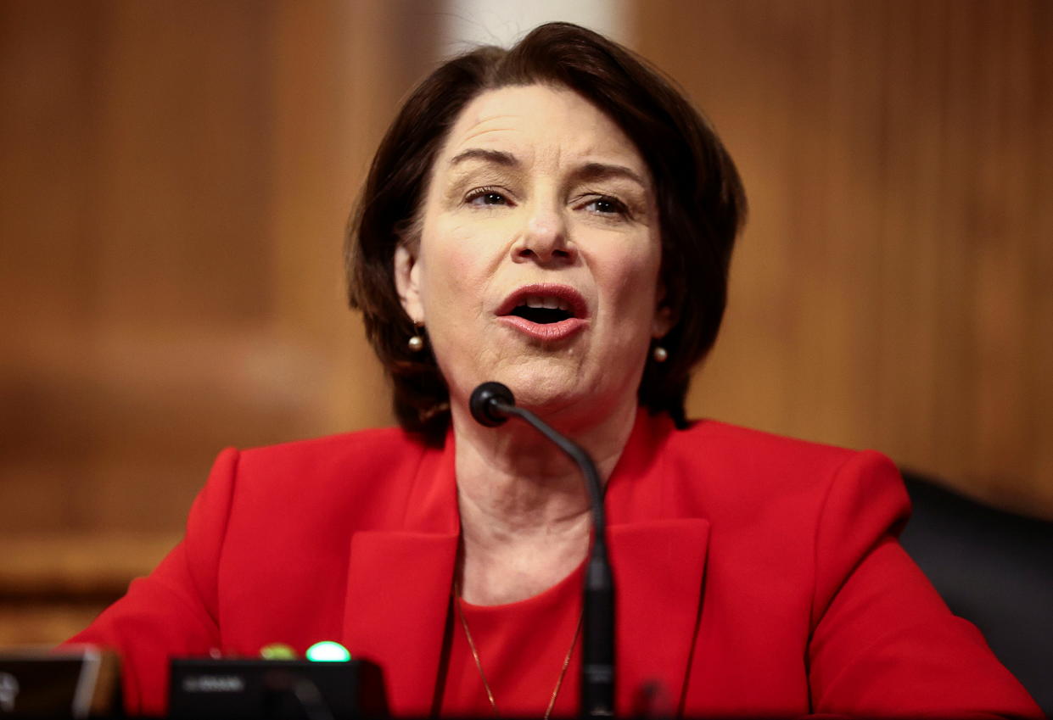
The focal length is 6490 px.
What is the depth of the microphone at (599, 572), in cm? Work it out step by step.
Edge pixels: (491, 382), (612, 715)
Physical span across the view ≈ 16.3 cm
Span in pixels = √((612 − 491)² + (715 − 382)²) = 354 px
Distance = focal length × physical span / span in pixels = 6490 × 16.3 / 354 = 298.8 cm
